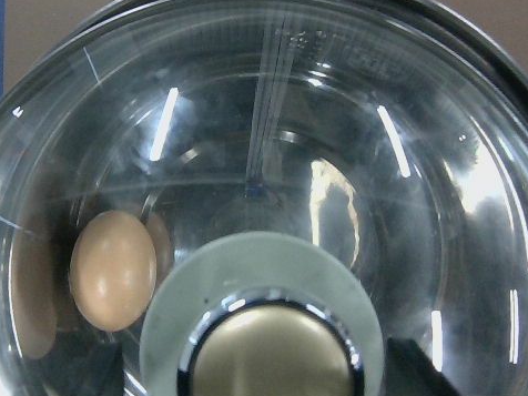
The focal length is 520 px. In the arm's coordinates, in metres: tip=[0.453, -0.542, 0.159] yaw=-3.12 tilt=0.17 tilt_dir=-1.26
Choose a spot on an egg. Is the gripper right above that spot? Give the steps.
Egg: pixel (113, 261)
Going straight down, the gripper lands at: (250, 358)
Gap right in the picture ≈ -0.063 m
Gap up in the picture ≈ 0.022 m
Picture right, in the arm's axes = (cos(yaw), sin(yaw)) = (cos(-3.12), sin(-3.12)) = (-1.000, -0.022)
Picture up, in the arm's axes = (-sin(yaw), cos(yaw)) = (0.022, -1.000)
Move = gap right × picture right + gap up × picture up = -0.063 × (-1.000, -0.022) + 0.022 × (0.022, -1.000) = (0.063, -0.021) m
New position = tip + move = (0.453, -0.542) + (0.063, -0.021) = (0.516, -0.563) m
Length of the move = √(0.063² + (-0.021)²) = 0.066 m
Lined up (within 0.02 m)? 0.066 ≥ 0.02, so no
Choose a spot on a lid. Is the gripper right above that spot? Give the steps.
Lid: pixel (313, 105)
Going straight down, the gripper lands at: (250, 358)
Gap right in the picture ≈ 0.036 m
Gap up in the picture ≈ 0.095 m
Picture right, in the arm's axes = (cos(yaw), sin(yaw)) = (cos(-3.12), sin(-3.12)) = (-1.000, -0.022)
Picture up, in the arm's axes = (-sin(yaw), cos(yaw)) = (0.022, -1.000)
Move = gap right × picture right + gap up × picture up = 0.036 × (-1.000, -0.022) + 0.095 × (0.022, -1.000) = (-0.034, -0.096) m
New position = tip + move = (0.453, -0.542) + (-0.034, -0.096) = (0.419, -0.638) m
Length of the move = √((-0.034)² + (-0.096)²) = 0.102 m
Lined up (within 0.02 m)? 0.102 ≥ 0.02, so no
